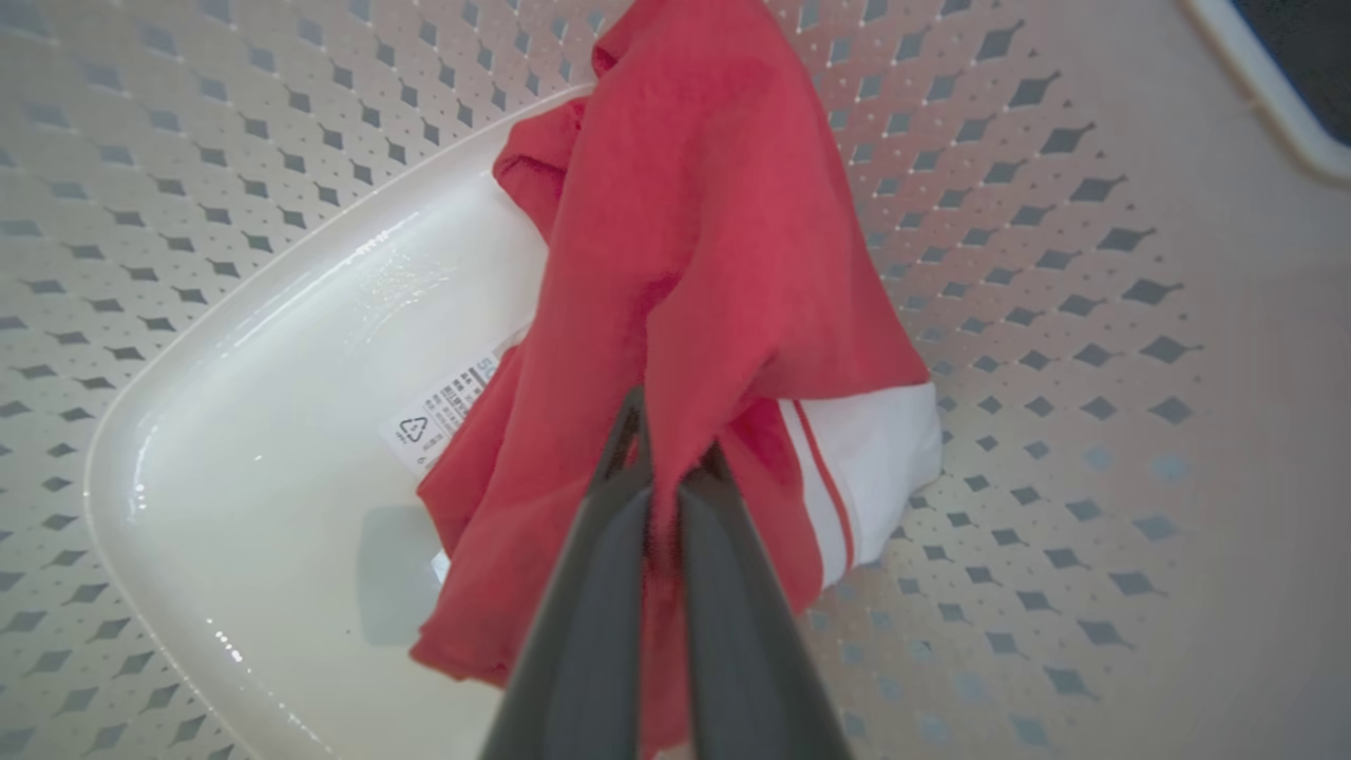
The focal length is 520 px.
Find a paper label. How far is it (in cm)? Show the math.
Location: (448, 407)
Opposite edges: (400, 456), (489, 350)
Size in pixels = sqrt((489 - 400)^2 + (456 - 350)^2) = 138 px
Real size: about 4.9 cm
Distance from the camera = focal length * real size / size in pixels = 520 * 4.9 / 138 = 18.5 cm
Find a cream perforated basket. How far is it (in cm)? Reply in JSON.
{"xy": [1054, 264], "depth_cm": 11.3}
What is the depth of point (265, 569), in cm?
17.5
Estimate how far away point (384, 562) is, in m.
0.18
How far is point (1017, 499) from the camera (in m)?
0.13
